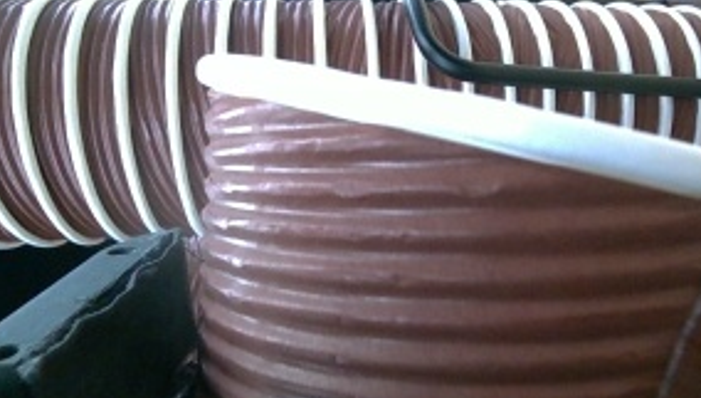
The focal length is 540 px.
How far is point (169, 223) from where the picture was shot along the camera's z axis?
184 mm

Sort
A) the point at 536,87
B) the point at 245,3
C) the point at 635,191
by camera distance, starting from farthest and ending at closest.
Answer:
the point at 245,3, the point at 536,87, the point at 635,191

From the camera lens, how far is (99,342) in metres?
0.067

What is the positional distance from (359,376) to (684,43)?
0.176 metres

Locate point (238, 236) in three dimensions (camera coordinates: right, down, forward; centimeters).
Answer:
(-1.4, 0.5, 6.9)

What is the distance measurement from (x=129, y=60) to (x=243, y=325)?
124 millimetres

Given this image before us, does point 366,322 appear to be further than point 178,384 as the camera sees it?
No

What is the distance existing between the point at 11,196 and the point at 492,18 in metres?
0.161

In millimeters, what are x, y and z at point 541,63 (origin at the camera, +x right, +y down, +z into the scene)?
(62, -44, 169)

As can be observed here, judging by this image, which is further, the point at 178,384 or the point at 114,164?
the point at 114,164

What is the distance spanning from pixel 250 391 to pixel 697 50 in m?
0.183

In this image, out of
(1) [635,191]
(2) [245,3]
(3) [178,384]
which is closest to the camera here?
(1) [635,191]

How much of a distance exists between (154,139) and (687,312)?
0.486ft

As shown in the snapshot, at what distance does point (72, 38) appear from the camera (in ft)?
0.549

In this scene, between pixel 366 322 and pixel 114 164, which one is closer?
pixel 366 322

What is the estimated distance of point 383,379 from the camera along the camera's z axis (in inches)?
2.37

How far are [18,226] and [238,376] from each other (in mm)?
142

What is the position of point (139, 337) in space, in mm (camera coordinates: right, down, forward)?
(-28, 19, 75)

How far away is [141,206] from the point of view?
0.175m

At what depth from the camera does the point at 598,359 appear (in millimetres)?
57

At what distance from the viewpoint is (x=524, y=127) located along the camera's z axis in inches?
2.08

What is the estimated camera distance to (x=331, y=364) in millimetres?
62

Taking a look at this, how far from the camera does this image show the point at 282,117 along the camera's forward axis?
0.210 ft
